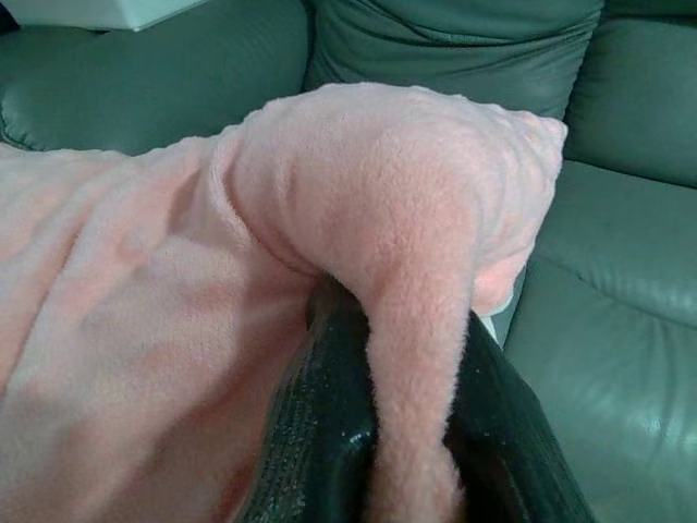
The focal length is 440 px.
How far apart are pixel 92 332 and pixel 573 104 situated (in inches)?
34.15

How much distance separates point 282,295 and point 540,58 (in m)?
0.823

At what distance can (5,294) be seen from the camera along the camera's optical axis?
0.391 ft

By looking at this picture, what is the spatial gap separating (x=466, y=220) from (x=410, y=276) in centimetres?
1.3

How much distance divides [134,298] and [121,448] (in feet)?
0.113

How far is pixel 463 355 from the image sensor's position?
0.061 m

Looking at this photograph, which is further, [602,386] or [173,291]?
[602,386]

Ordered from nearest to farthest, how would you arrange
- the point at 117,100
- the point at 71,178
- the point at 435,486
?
the point at 435,486
the point at 71,178
the point at 117,100

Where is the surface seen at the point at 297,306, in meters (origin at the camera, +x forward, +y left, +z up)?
(0.099, 0.012, -0.011)

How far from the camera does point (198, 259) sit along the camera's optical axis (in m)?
0.105

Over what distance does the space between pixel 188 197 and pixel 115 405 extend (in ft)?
0.186

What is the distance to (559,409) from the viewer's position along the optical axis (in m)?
0.457

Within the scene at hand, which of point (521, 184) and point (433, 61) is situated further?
point (433, 61)

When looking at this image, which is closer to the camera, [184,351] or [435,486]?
[435,486]

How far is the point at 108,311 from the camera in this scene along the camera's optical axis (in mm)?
108

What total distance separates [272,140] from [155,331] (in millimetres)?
51

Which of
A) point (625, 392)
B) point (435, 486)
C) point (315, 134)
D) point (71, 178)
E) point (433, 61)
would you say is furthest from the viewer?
point (433, 61)

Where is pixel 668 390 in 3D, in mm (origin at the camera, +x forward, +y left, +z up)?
(456, -322, -135)

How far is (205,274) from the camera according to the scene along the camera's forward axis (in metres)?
0.103

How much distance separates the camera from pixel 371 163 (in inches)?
2.81

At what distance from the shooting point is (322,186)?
3.11 inches

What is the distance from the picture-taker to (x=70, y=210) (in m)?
0.135

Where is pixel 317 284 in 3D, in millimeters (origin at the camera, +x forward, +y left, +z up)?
(94, 8, -6)
